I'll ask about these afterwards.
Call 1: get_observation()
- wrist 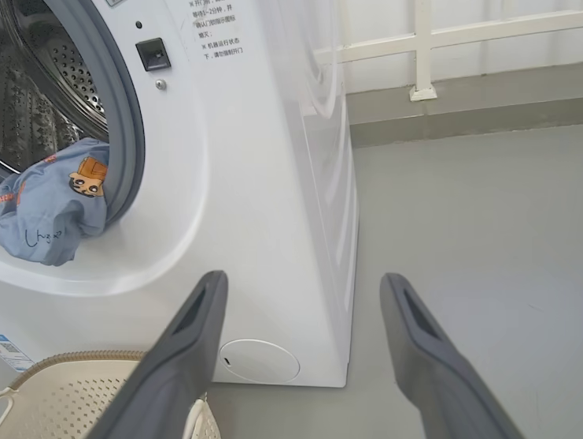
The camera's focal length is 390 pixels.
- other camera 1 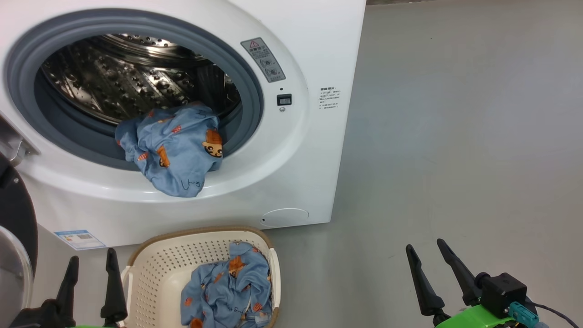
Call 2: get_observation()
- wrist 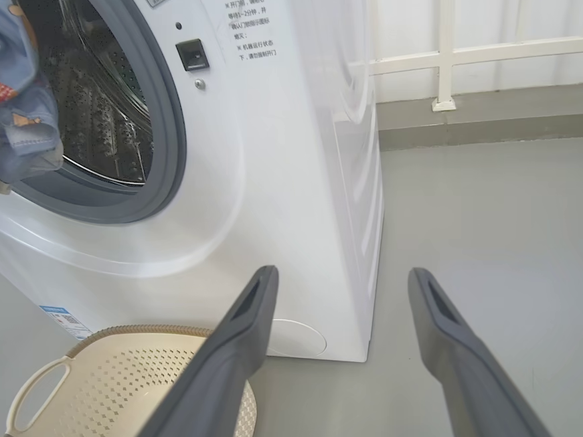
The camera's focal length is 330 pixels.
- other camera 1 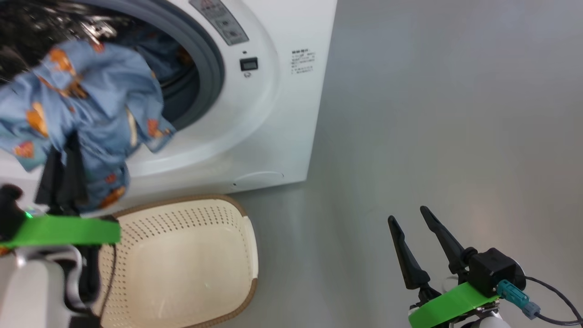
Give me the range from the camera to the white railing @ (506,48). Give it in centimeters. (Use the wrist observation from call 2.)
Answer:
84.3 centimetres
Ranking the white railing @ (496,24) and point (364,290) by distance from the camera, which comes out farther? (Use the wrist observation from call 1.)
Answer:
the white railing @ (496,24)
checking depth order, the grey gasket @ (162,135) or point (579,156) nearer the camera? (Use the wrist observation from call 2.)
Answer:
the grey gasket @ (162,135)
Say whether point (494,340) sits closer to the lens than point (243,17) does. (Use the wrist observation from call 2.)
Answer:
no
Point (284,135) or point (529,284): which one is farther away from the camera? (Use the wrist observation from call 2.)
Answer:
point (529,284)
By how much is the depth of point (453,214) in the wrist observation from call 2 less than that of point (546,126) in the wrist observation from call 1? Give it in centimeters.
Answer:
22.8 centimetres
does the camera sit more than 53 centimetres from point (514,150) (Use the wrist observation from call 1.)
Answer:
yes
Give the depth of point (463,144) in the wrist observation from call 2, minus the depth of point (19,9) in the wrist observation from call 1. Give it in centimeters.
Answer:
29.4 centimetres
